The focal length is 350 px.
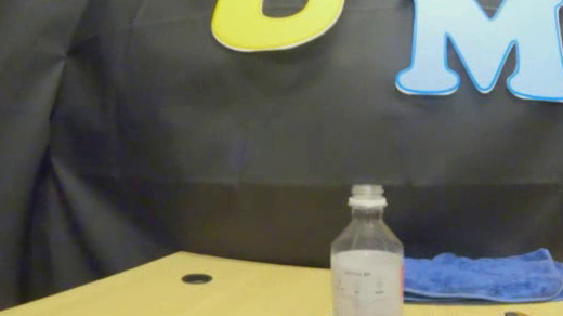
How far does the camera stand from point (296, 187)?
66.5 centimetres

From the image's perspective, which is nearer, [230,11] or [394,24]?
[394,24]

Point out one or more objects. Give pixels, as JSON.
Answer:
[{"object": "clear water bottle", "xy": [367, 286]}]

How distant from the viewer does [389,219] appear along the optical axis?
604mm

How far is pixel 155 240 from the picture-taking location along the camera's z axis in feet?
2.616

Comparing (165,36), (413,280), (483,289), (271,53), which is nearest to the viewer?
(483,289)

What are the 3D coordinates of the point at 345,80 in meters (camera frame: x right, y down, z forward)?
(0.117, -0.169, 0.643)

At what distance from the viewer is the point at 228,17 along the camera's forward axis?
0.746 meters

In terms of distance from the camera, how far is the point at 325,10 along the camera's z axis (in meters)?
0.672

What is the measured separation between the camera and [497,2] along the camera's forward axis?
0.556 m

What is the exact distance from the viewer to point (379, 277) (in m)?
0.253

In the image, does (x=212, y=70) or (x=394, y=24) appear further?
(x=212, y=70)

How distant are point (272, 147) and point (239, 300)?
327 millimetres

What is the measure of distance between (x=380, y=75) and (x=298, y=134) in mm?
203

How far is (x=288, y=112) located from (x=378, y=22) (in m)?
0.273

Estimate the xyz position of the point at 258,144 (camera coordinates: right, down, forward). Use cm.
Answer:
(-4.8, -3.0, 69.4)

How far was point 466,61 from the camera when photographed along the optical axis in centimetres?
56.5

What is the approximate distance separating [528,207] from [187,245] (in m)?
0.735
